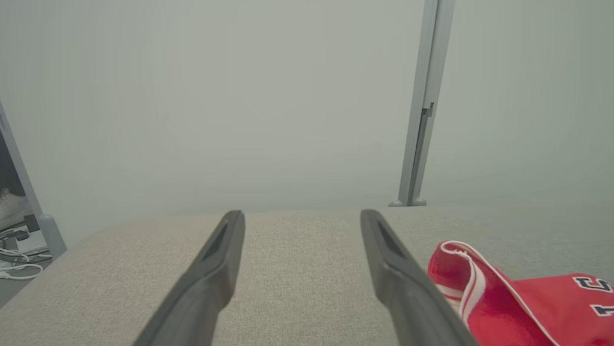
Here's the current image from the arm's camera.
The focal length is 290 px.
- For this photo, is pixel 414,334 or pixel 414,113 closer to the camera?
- Going with pixel 414,334.
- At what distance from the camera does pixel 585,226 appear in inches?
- Its depth is about 17.4 in.
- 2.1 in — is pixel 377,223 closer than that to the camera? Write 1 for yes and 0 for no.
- 0
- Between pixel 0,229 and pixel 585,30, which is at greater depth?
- The more distant is pixel 0,229.
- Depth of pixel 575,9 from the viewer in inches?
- About 27.1 in from the camera.
